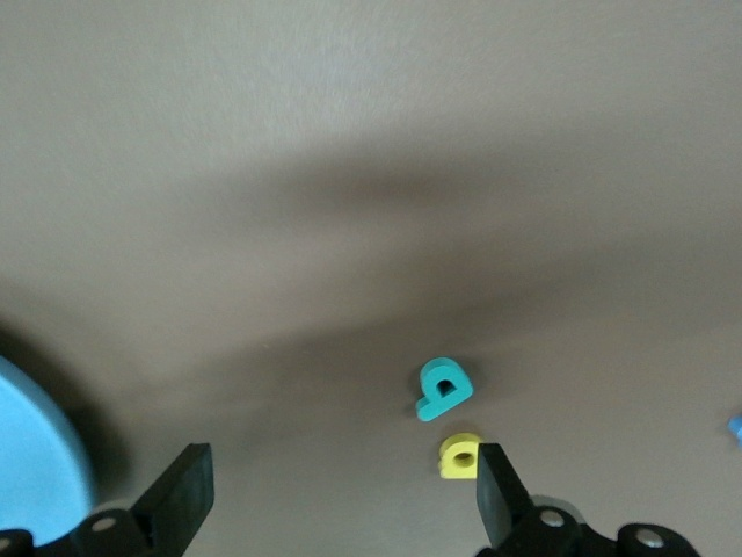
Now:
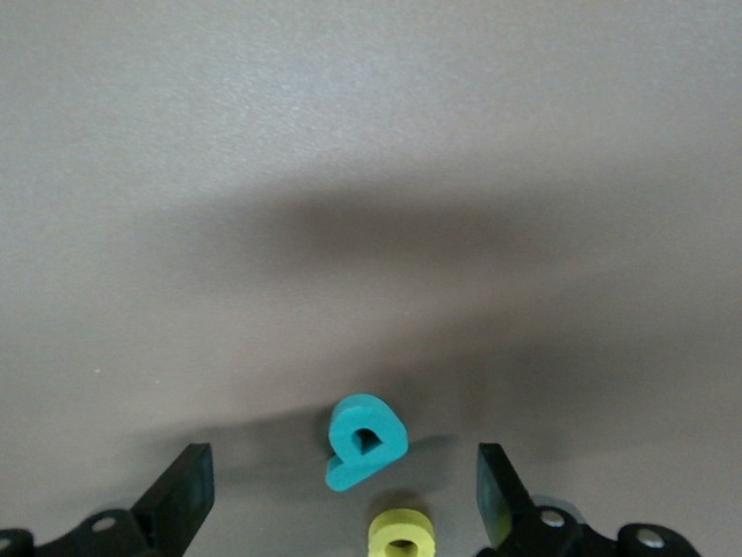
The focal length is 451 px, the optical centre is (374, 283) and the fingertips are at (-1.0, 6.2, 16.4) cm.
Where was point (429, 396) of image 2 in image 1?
[485, 351]
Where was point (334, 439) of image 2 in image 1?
[424, 386]
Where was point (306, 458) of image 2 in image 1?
[401, 400]
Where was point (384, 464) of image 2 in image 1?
[457, 403]
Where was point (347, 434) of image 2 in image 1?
[433, 384]
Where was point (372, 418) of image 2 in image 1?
[450, 373]
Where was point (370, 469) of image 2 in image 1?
[448, 406]
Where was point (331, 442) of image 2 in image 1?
[422, 388]
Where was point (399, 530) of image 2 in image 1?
[463, 446]
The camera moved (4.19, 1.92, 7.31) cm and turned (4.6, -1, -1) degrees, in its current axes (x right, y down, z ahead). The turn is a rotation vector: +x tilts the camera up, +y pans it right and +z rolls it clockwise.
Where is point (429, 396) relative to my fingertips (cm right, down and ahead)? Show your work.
Match in image 1: (485, 351)
Lens distortion: small
With the camera's turn undone = (485, 351) rotated by (-4.6, 1, 1) degrees = (494, 391)
Shift in x = 494 − 429 = 65 px
Pixels from centre = 494 − 374 = 120 px
Depth = (focal length × move right − pixels from centre × move ahead) ÷ shift = (451 × 4.19 − 120 × 7.31) ÷ 65 = (1889.69 − 877.2) ÷ 65 = 1012.49 ÷ 65 = 15.6 cm
Right of the camera = (x − centre x) × depth ÷ focal length = (429 − 374) × 15.6 ÷ 451 = 1.9 cm
Down from the camera = (y − centre y) × depth ÷ focal length = (396 − 283) × 15.6 ÷ 451 = 3.9 cm
From the fingertips = (right, down, depth) − fingertips = (1.9, 3.9, 15.6) − (-1.0, 6.2, 16.4) = (2.9, -2.3, -0.8) cm
Between the fingers? no
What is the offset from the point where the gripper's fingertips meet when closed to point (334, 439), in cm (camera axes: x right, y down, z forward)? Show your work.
Match in image 1: (424, 386)
Lens distortion: small
With the camera's turn undone = (424, 386) rotated by (-4.6, 1, 1) degrees = (431, 426)
Shift in x = 431 − 334 = 97 px
Pixels from centre = 431 − 374 = 57 px
Depth = (focal length × move right − pixels from centre × move ahead) ÷ shift = (451 × 4.19 − 57 × 7.31) ÷ 97 = (1889.69 − 416.67) ÷ 97 = 1473.02 ÷ 97 = 15.2 cm
Right of the camera = (x − centre x) × depth ÷ focal length = (334 − 374) × 15.2 ÷ 451 = -1.3 cm
Down from the camera = (y − centre y) × depth ÷ focal length = (439 − 283) × 15.2 ÷ 451 = 5.3 cm
From the fingertips = (right, down, depth) − fingertips = (-1.3, 5.3, 15.2) − (-1.0, 6.2, 16.4) = (-0.3, -0.9, -1.2) cm
Between the fingers? maybe
